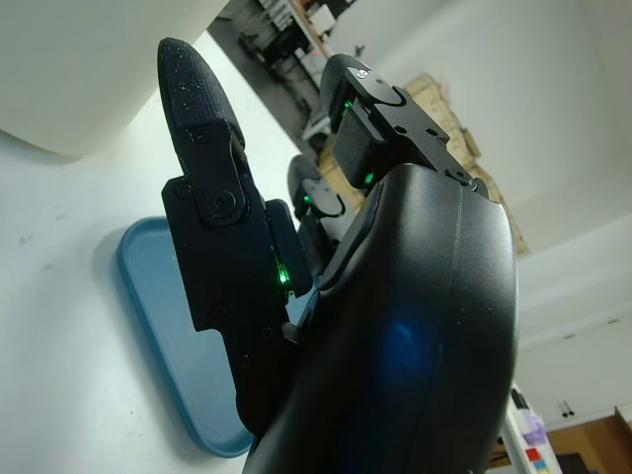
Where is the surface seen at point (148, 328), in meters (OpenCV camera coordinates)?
(-0.093, 0.057, 0.176)

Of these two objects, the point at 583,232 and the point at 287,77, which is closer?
the point at 583,232

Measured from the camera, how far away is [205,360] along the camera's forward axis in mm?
200

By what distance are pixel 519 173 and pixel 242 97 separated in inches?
150.16

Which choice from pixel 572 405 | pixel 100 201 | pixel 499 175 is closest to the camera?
pixel 100 201

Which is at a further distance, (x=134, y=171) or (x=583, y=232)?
(x=583, y=232)

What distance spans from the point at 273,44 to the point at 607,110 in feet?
12.13

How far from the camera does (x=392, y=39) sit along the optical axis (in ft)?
11.43

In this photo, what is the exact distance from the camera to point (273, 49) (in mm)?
3752

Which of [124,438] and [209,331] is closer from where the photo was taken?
[124,438]

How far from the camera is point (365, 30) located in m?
3.60

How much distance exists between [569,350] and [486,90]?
2886 mm

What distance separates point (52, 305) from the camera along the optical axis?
0.493ft

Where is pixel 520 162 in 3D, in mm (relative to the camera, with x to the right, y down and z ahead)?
(2402, -774, 3284)

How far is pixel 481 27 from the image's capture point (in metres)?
3.02

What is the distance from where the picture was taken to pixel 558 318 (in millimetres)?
3223

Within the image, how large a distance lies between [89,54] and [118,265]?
0.382ft

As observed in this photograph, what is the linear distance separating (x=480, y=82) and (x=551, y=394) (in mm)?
3268

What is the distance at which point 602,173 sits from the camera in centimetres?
309.9

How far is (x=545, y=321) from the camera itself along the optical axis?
327.5 centimetres

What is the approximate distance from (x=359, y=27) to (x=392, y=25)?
0.40m

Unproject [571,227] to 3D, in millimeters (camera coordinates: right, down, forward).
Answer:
(2828, -45, 3111)

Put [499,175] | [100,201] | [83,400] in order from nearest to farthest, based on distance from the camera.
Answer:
[83,400], [100,201], [499,175]
